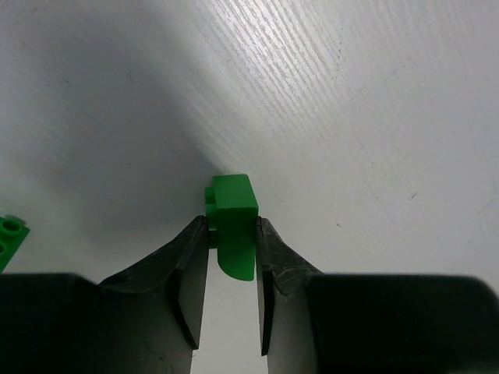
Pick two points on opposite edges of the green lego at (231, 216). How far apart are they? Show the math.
Physical size ≈ 5.2 cm
Opposite edges: (231, 175), (231, 276)
Size in pixels = 276 − 175 = 101 px
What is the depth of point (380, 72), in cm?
15.1
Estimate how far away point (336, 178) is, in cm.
17.8
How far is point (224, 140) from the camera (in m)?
0.154
